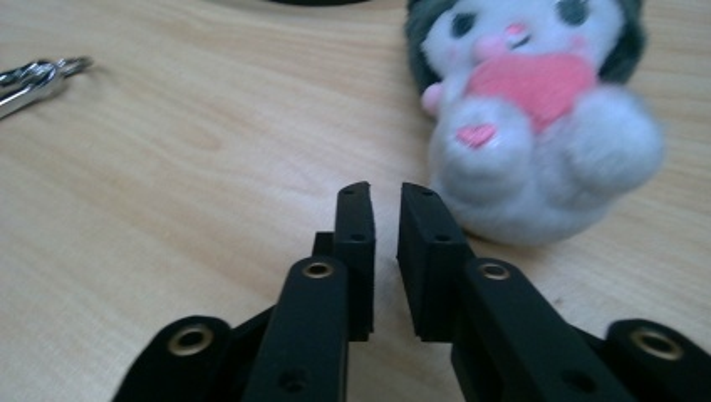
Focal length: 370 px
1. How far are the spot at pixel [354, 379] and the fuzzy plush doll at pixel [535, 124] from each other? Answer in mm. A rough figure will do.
Somewhere around 82 mm.
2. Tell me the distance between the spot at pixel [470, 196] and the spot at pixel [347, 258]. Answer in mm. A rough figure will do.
roughly 36 mm
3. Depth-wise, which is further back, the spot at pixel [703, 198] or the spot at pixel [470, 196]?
The more distant is the spot at pixel [703, 198].
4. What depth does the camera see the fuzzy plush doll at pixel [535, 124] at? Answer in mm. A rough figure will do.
85 mm or so.
